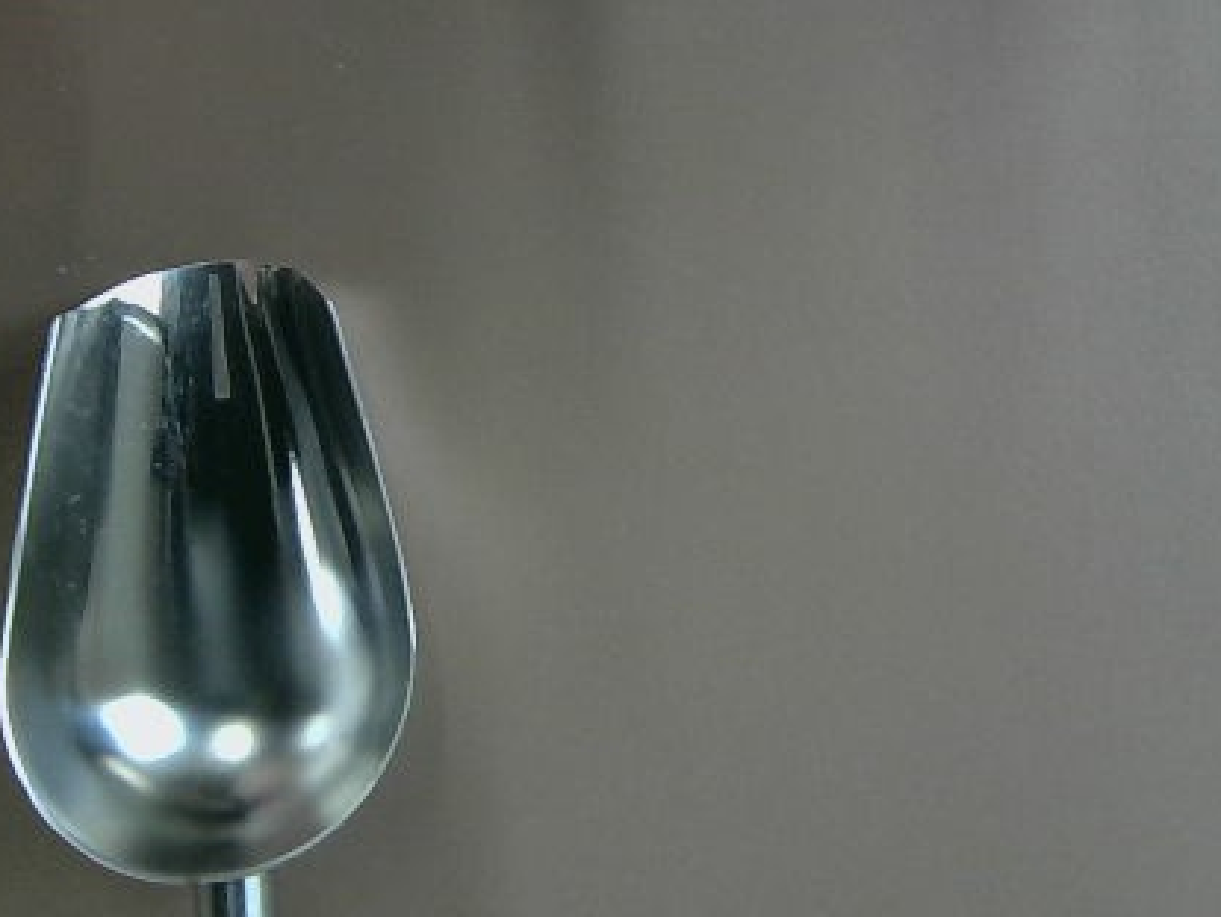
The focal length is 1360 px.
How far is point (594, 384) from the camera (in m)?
0.374
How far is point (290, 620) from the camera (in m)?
0.345
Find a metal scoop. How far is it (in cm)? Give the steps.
Pixel: (207, 635)
Edges: (181, 881), (254, 269)
Size in the image = √((254 - 181)² + (881 - 269)²) = 616 px
True size ≈ 15.2 cm
Depth = focal length · true size / size in the image = 1360 · 15.2 / 616 = 33.6 cm
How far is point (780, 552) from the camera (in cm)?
37.8
